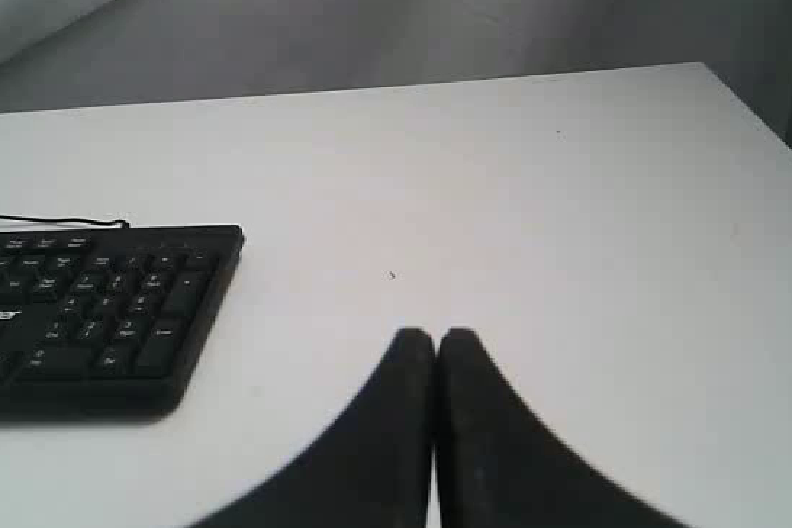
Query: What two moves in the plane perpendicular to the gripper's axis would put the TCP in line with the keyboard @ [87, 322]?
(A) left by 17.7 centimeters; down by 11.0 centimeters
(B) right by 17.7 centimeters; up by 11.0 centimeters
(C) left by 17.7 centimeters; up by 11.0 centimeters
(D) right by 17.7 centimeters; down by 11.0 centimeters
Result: (A)
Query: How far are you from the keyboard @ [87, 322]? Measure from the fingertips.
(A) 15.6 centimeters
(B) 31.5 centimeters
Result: (B)
